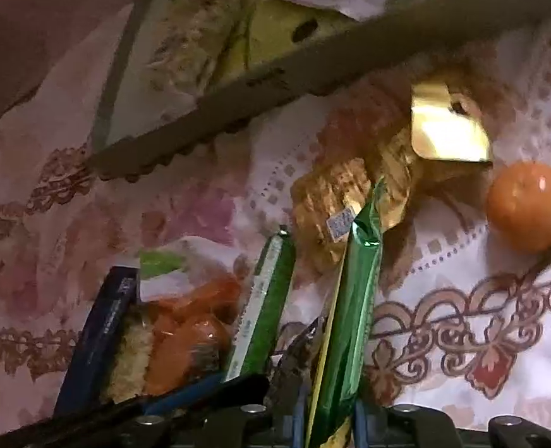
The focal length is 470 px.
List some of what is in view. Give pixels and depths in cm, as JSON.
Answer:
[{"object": "green-and-yellow snack packet", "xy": [345, 326], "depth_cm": 12.4}, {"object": "orange fruit", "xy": [530, 205], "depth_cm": 14.9}]

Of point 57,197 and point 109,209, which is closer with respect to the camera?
point 109,209

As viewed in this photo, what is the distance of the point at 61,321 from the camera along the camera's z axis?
37.8cm

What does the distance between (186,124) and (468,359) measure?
0.702 ft

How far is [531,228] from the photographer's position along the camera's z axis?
0.150 meters

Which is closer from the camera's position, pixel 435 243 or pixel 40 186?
pixel 435 243

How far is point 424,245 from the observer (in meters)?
0.195

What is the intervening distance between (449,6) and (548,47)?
0.156 ft

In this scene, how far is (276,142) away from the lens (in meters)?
0.267

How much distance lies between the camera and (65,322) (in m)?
0.371

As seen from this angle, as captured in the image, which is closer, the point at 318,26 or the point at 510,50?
the point at 510,50

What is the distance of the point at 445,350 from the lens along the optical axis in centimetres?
16.9

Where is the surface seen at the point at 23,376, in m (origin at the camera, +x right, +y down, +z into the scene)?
(-0.253, 0.140, 0.401)

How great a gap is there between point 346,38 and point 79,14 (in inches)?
22.66

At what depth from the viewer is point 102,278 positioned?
0.350 m

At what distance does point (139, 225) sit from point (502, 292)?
27.0 cm

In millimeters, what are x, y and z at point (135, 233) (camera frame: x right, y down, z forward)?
(-108, 6, 353)

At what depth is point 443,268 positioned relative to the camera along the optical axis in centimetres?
18.6
